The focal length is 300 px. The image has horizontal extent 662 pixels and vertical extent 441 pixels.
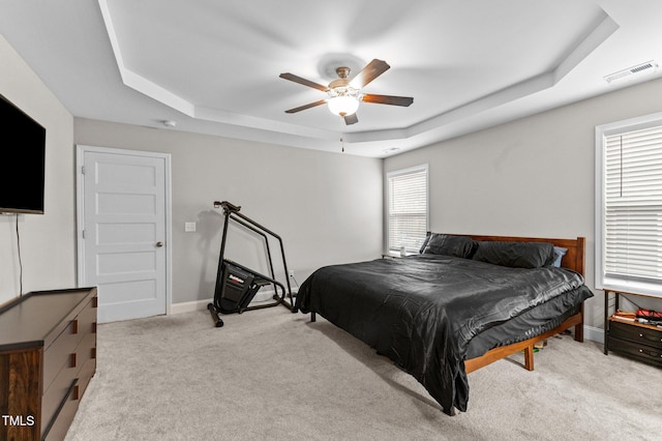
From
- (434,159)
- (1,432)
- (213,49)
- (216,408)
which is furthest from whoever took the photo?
(434,159)

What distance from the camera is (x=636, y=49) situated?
2.21 metres

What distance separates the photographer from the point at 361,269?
10.7 feet

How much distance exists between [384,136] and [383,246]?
230 centimetres

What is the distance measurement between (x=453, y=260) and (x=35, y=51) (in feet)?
14.0

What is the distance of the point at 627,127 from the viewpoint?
2.86m

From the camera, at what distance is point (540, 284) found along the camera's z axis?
264cm

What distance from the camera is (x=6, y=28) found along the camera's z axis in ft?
6.12

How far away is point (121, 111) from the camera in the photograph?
3.30 metres

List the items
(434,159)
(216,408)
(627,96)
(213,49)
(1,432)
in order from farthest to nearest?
(434,159), (627,96), (213,49), (216,408), (1,432)

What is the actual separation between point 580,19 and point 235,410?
3.55 metres

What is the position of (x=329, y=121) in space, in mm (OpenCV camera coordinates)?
(-22, -1378, 4184)

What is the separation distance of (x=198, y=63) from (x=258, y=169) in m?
2.04

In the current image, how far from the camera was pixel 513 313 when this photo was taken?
2.27 m

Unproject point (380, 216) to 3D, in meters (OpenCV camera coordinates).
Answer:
(0.98, -0.07, 5.96)

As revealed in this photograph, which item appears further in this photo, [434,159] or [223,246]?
[434,159]

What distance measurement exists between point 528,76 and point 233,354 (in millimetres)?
3864

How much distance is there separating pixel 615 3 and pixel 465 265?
242cm

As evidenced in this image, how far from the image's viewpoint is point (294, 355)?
2764mm

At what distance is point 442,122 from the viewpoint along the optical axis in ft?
13.0

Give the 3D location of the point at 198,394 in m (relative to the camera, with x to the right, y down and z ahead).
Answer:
(-0.95, 1.25, 2.15)

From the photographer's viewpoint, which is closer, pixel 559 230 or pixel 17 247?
pixel 17 247

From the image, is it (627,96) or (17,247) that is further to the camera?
(627,96)
